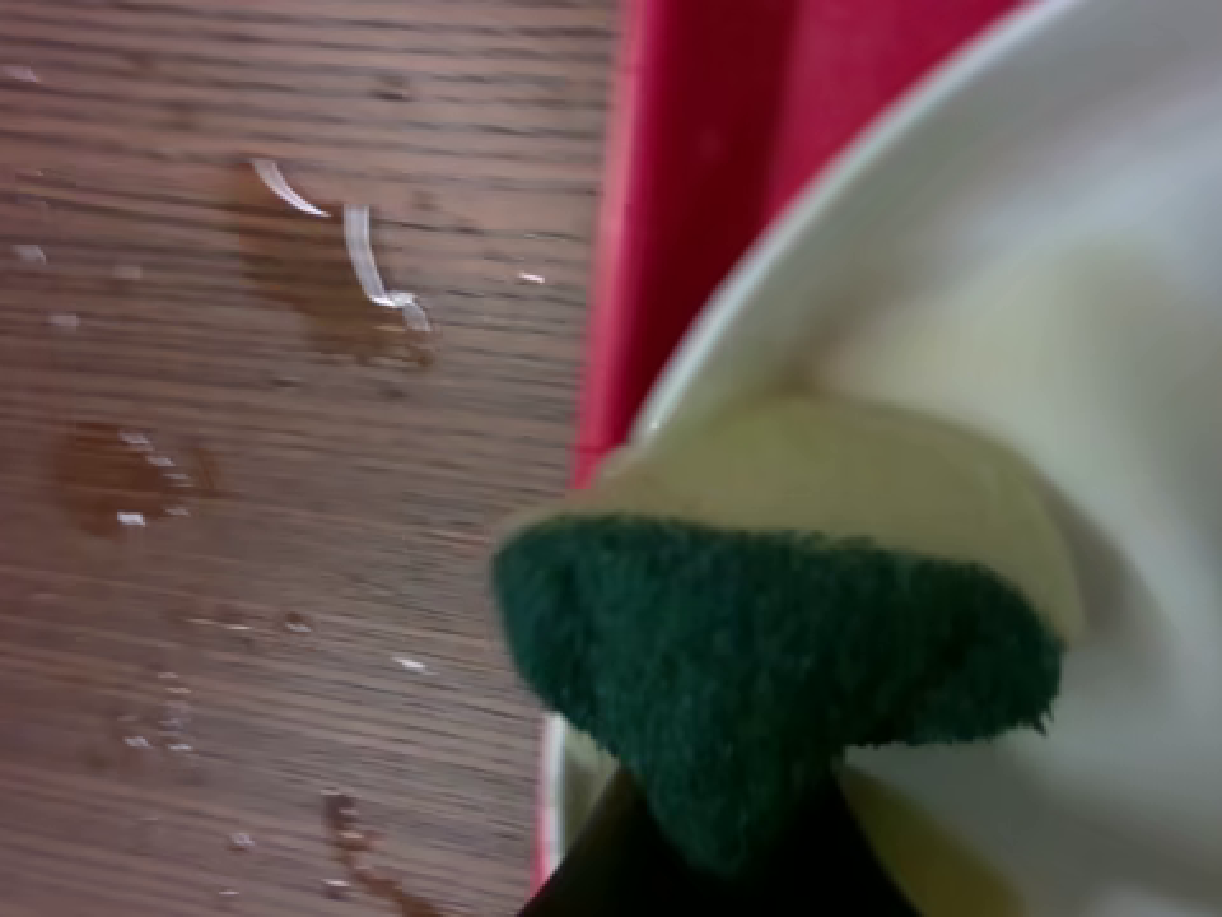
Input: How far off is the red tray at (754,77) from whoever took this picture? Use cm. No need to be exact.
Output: 9 cm, roughly.
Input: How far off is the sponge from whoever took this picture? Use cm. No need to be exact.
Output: 6 cm, roughly.
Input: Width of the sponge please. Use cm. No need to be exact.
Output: Close to 3 cm.
